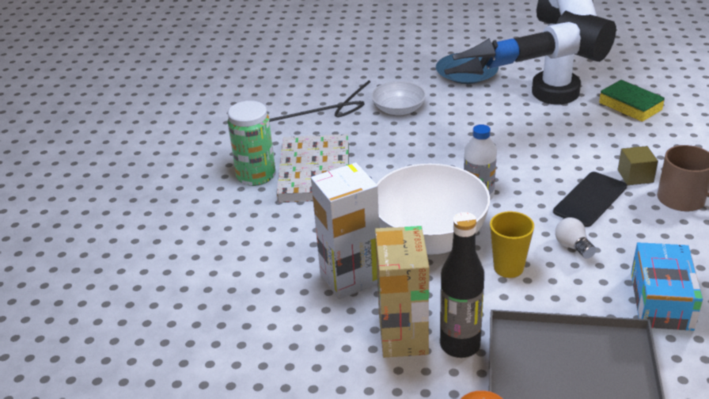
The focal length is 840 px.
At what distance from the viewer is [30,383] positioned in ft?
3.98

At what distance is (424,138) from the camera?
1.68 metres

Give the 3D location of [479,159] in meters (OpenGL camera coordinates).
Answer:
(0.216, 0.069, -1.449)

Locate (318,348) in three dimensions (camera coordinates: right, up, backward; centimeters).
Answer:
(-5.3, -22.0, -124.1)

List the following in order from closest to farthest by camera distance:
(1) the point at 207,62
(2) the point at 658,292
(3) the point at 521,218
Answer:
(2) the point at 658,292 → (3) the point at 521,218 → (1) the point at 207,62

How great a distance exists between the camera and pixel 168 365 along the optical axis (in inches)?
48.38

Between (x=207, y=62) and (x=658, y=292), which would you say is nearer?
(x=658, y=292)

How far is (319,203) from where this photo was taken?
1.26m

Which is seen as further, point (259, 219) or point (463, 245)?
point (259, 219)

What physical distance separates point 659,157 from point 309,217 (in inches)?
26.49

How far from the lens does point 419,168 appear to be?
1.47 metres

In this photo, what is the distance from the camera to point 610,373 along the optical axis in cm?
117.3

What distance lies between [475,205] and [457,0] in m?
0.95

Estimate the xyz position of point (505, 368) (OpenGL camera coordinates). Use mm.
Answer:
(213, -239, -1189)

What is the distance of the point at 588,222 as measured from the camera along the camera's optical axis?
1.43m

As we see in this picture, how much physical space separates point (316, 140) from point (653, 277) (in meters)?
0.70

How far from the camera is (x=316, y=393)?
1.17 meters

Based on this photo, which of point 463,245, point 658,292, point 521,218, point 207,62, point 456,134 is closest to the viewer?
point 463,245

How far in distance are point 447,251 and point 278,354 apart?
324 millimetres

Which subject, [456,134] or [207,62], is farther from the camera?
[207,62]

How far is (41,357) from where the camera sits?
1254 millimetres

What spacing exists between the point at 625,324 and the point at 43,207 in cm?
104.3

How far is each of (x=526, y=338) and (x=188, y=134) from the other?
850 mm
